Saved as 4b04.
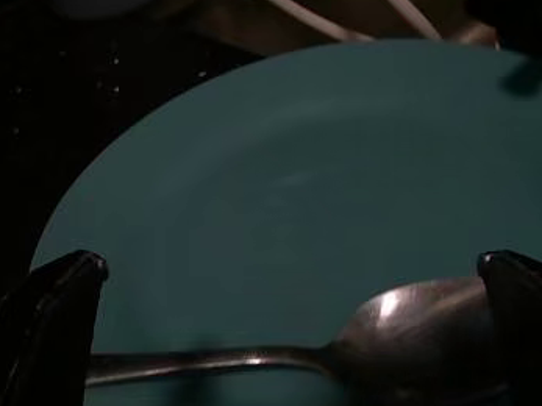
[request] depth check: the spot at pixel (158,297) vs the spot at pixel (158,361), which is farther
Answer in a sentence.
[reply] Of the spot at pixel (158,297) and the spot at pixel (158,361), the more remote from the camera is the spot at pixel (158,297).
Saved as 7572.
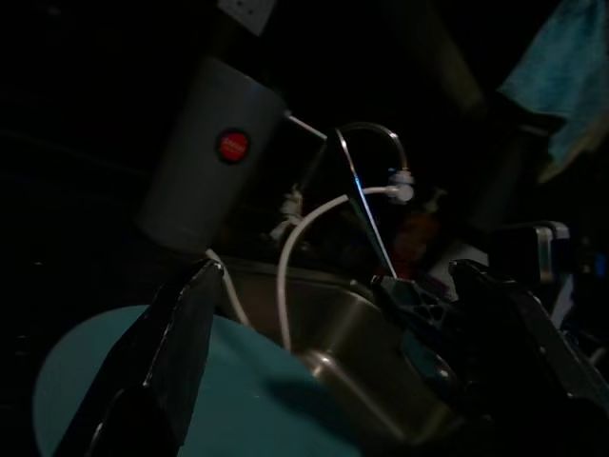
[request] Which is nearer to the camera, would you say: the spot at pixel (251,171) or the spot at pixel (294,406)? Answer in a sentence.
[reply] The nearer to the camera, of the spot at pixel (251,171) and the spot at pixel (294,406), is the spot at pixel (294,406).
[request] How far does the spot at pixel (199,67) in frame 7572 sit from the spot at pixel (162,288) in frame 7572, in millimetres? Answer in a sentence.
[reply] The segment joining the spot at pixel (162,288) in frame 7572 and the spot at pixel (199,67) in frame 7572 has a length of 477 mm.
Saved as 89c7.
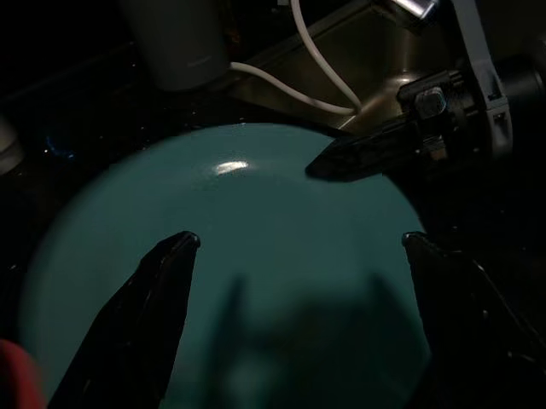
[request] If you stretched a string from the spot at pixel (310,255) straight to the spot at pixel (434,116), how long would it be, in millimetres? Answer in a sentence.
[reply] distance from the spot at pixel (310,255) to the spot at pixel (434,116) is roughly 102 mm
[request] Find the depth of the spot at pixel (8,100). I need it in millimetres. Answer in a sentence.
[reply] The spot at pixel (8,100) sits 428 mm from the camera.
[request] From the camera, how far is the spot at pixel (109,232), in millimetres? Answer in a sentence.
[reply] Relative to the camera, the spot at pixel (109,232) sits at a depth of 210 mm.
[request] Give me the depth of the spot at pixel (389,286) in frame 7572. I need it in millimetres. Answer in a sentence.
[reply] The estimated depth of the spot at pixel (389,286) in frame 7572 from the camera is 203 mm.
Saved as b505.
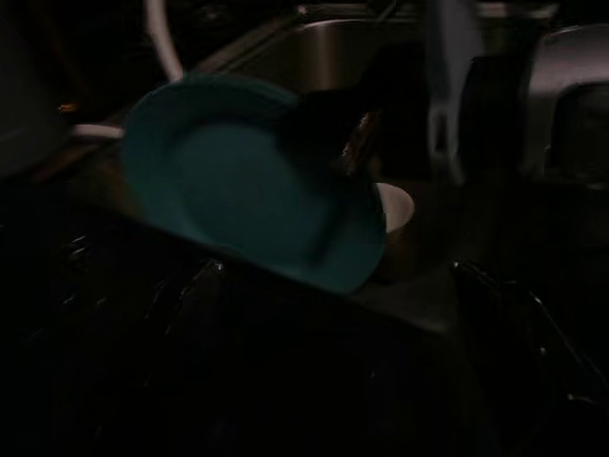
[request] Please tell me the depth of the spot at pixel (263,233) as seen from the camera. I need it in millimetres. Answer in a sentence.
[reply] The image puts the spot at pixel (263,233) at a depth of 310 mm.
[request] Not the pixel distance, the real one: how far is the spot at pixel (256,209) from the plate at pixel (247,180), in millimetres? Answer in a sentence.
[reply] As the crow flies, the spot at pixel (256,209) to the plate at pixel (247,180) is 26 mm.
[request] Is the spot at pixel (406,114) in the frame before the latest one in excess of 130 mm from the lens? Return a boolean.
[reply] True
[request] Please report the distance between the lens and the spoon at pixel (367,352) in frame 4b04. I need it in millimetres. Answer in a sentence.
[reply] The estimated depth of the spoon at pixel (367,352) in frame 4b04 from the camera is 165 mm.
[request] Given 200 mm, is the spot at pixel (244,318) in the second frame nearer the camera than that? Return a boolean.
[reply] False
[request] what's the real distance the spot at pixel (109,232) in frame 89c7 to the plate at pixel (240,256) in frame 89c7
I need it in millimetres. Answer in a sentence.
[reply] In the real scene, the spot at pixel (109,232) in frame 89c7 and the plate at pixel (240,256) in frame 89c7 are separated by 82 mm, point to point.
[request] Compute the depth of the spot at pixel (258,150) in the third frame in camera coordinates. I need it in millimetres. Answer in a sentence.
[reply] The distance between the lens and the spot at pixel (258,150) in the third frame is 247 mm.
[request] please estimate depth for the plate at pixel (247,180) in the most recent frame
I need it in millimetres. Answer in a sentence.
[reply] Looking through the camera, the plate at pixel (247,180) in the most recent frame is about 285 mm away.
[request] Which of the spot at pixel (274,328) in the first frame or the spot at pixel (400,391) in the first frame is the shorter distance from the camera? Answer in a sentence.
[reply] Comparing the spot at pixel (274,328) in the first frame with the spot at pixel (400,391) in the first frame, the nearer to the camera is the spot at pixel (400,391) in the first frame.
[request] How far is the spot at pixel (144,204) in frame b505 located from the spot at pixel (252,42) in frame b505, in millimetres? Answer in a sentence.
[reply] The distance of the spot at pixel (144,204) in frame b505 from the spot at pixel (252,42) in frame b505 is about 314 mm.
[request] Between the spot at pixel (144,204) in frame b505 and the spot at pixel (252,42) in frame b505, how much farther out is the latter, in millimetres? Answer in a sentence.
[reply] The distance from the camera to the spot at pixel (252,42) in frame b505 exceeds that to the spot at pixel (144,204) in frame b505 by 205 mm.
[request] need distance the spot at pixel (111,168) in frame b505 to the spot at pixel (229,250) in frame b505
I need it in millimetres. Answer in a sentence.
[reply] The distance separating the spot at pixel (111,168) in frame b505 and the spot at pixel (229,250) in frame b505 is roughly 140 mm.
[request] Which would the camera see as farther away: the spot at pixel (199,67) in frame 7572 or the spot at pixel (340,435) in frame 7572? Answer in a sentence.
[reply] Of the spot at pixel (199,67) in frame 7572 and the spot at pixel (340,435) in frame 7572, the one with the larger depth is the spot at pixel (199,67) in frame 7572.
